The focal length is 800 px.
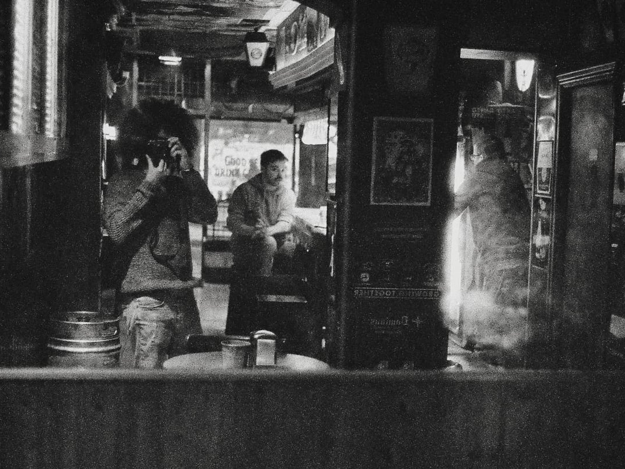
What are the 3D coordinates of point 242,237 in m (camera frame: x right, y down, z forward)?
(-0.75, 0.03, 8.63)

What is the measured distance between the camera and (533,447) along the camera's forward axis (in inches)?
130

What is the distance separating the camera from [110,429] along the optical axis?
10.0 feet

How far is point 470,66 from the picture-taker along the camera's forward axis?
9683 millimetres

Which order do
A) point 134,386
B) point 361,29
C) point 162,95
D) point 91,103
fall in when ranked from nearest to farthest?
1. point 134,386
2. point 361,29
3. point 91,103
4. point 162,95

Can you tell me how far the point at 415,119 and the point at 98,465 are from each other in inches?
125

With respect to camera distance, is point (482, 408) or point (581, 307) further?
point (581, 307)

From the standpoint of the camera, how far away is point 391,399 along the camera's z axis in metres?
3.22

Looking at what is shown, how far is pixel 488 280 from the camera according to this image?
836 centimetres

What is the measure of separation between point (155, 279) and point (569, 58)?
361cm

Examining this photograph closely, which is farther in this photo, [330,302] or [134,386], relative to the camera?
[330,302]

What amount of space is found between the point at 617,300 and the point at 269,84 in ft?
36.9

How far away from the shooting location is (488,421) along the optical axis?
10.7 feet

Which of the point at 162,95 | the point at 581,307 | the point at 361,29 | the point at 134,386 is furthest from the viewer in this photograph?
the point at 162,95

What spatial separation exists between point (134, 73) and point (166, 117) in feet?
32.5

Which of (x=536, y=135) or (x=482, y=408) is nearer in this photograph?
(x=482, y=408)

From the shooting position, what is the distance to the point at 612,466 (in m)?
3.35

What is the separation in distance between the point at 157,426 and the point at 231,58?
11.5m

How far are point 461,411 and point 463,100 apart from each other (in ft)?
24.0

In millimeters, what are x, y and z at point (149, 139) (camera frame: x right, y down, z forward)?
(-1222, -710, 6041)

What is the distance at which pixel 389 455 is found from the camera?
3245 mm

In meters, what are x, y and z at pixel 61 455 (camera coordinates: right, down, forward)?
(-0.95, 0.83, 3.04)

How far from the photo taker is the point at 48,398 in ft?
9.85
